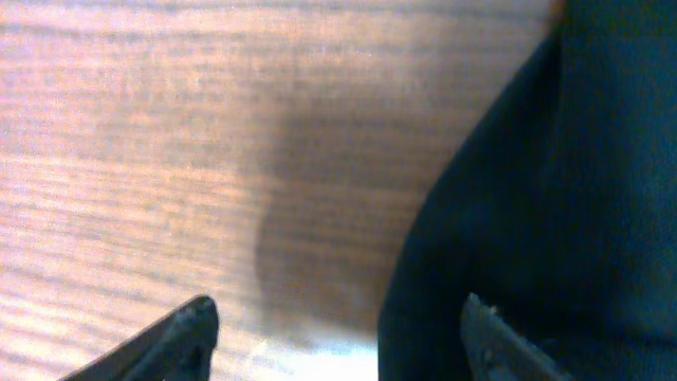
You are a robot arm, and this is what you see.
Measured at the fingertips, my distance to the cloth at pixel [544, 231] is 62 millimeters.
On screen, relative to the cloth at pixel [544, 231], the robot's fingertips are lower.
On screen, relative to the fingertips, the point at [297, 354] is lower.
